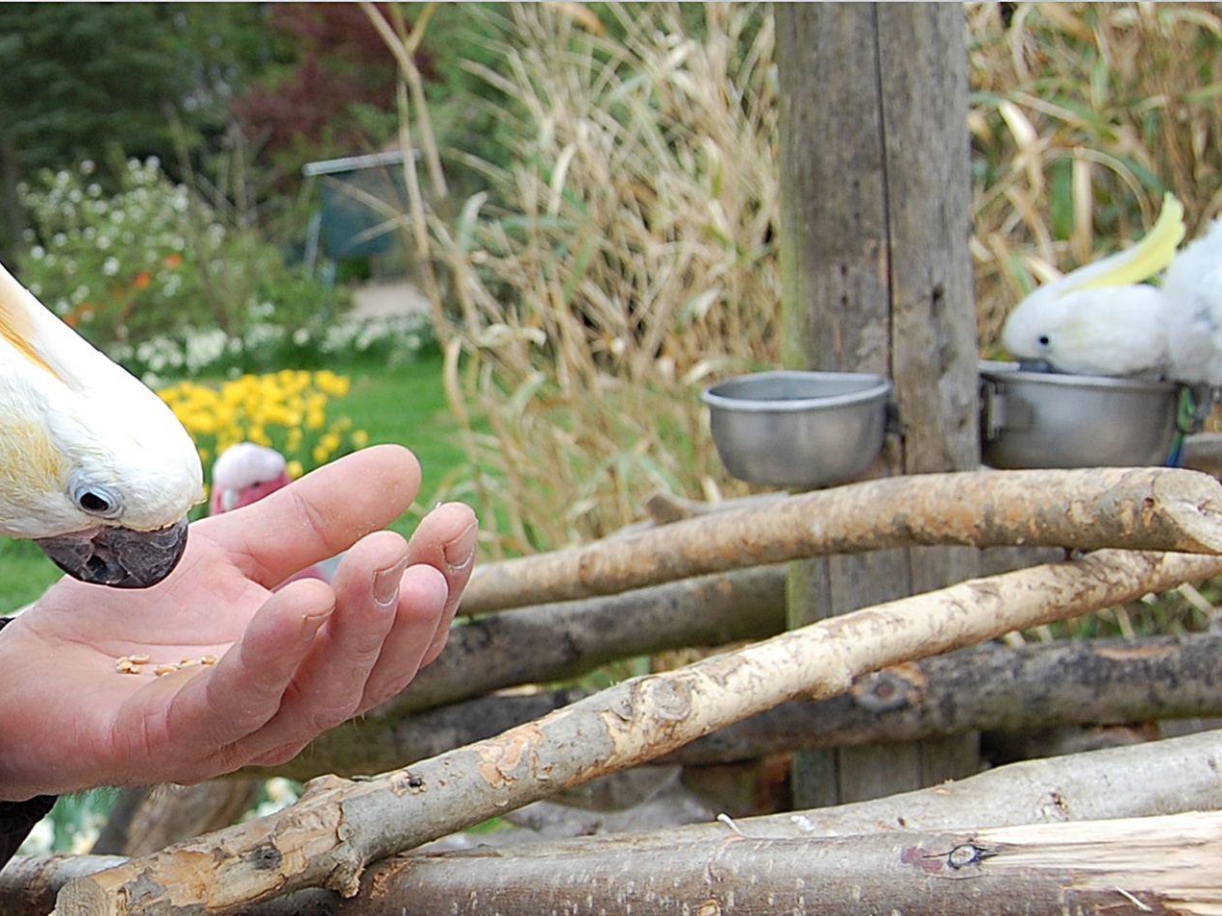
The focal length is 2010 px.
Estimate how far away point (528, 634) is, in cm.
153.1
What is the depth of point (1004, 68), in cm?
203.6
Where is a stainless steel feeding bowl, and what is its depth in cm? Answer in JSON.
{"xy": [1075, 420], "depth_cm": 143.8}
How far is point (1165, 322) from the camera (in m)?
1.434
